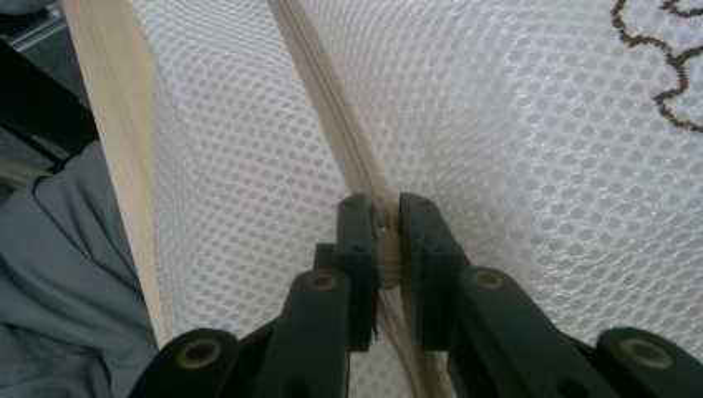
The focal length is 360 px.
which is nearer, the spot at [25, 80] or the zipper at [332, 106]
the zipper at [332, 106]
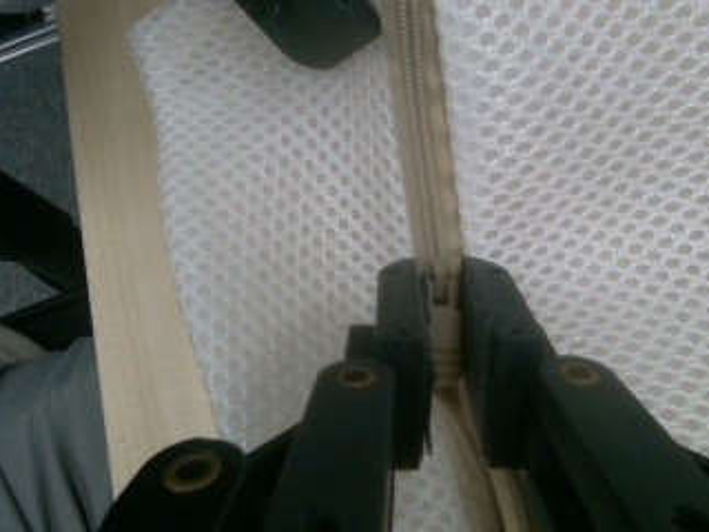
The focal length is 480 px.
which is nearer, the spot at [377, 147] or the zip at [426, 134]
the zip at [426, 134]
